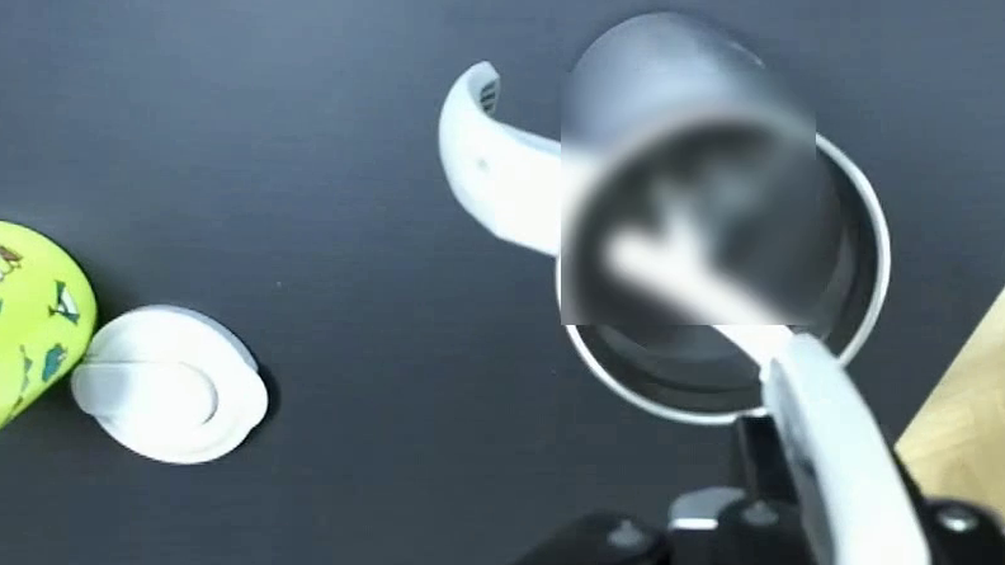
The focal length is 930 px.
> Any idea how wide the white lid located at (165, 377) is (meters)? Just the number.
0.087
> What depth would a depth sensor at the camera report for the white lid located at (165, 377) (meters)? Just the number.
0.472
